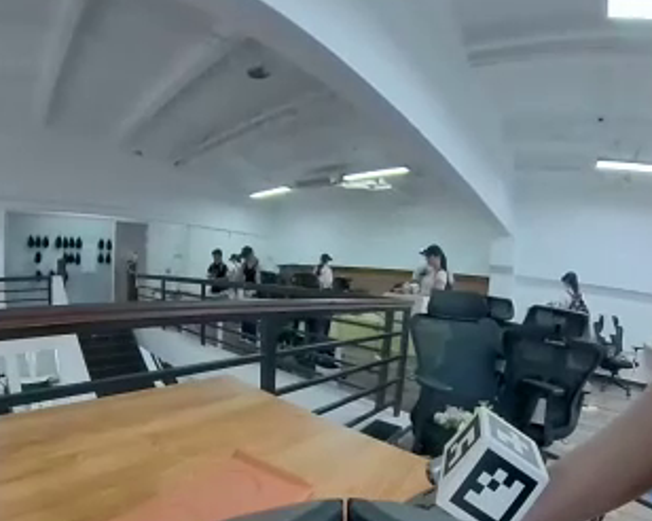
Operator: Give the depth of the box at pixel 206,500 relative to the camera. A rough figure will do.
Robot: Around 31 centimeters.
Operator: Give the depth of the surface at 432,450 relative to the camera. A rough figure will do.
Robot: Around 126 centimeters.
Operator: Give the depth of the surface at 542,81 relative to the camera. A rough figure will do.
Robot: Around 320 centimeters.
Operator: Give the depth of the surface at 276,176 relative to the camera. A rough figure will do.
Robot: Around 661 centimeters.
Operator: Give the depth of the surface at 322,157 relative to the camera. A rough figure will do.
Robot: Around 593 centimeters.
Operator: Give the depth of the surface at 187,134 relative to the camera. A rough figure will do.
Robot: Around 539 centimeters.
